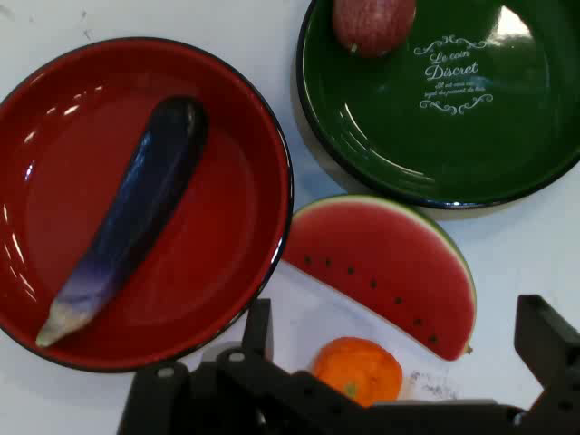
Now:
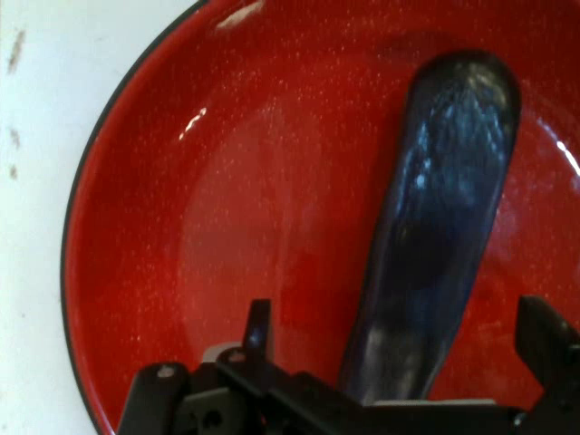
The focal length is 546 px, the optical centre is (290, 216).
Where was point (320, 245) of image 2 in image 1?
[110, 187]
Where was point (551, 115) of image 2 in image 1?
[234, 138]
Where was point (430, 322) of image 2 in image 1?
[140, 216]
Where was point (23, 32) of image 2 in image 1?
out of view
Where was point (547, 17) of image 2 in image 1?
[225, 87]
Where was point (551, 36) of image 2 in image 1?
[228, 97]
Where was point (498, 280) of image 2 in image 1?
[195, 216]
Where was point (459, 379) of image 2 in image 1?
[165, 265]
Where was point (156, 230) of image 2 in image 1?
[23, 166]
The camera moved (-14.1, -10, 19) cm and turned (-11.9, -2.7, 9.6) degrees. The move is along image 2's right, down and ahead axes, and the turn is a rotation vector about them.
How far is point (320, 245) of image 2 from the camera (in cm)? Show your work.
In image 1: (110, 187)
Lens distortion: small
With the camera's turn undone = (110, 187) rotated by (11.9, 2.7, -9.6) degrees = (122, 101)
Parallax in x = 122 - 320 = -198 px
Pixels from centre = 122 - 290 = -168 px
Depth = (focal length × move right - pixels from centre × move ahead) / parallax = (546 × (-14.1) - (-168) × 19) / (-198) = (-7698.6 - (-3192)) / (-198) = -4506.6 / (-198) = 22.8 cm
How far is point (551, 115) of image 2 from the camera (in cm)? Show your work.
In image 1: (234, 138)
Lens distortion: small
With the camera's turn undone = (234, 138) rotated by (11.9, 2.7, -9.6) degrees = (235, 27)
Parallax in x = 235 - 551 = -316 px
Pixels from centre = 235 - 290 = -55 px
Depth = (focal length × move right - pixels from centre × move ahead) / parallax = (546 × (-14.1) - (-55) × 19) / (-316) = (-7698.6 - (-1045)) / (-316) = -6653.6 / (-316) = 21.1 cm
